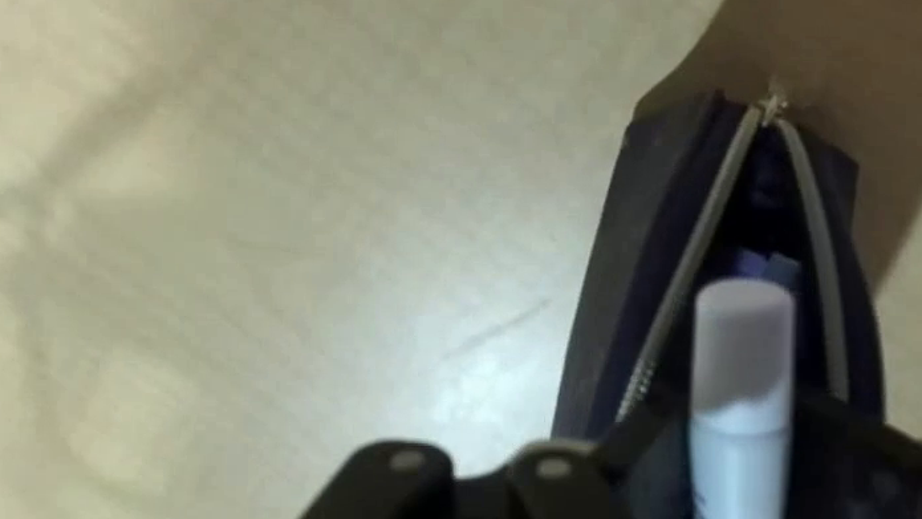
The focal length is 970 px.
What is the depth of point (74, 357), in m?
0.32
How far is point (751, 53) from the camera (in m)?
0.25
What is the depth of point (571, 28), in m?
0.25
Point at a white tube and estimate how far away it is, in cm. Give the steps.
Pixel: (743, 378)
Edges: (689, 451), (790, 455)
Size in the image = sqrt((790 - 689)^2 + (455 - 451)^2) = 101 px
Real size: about 1.6 cm
Depth = focal length * real size / size in the image = 970 * 1.6 / 101 = 15.4 cm
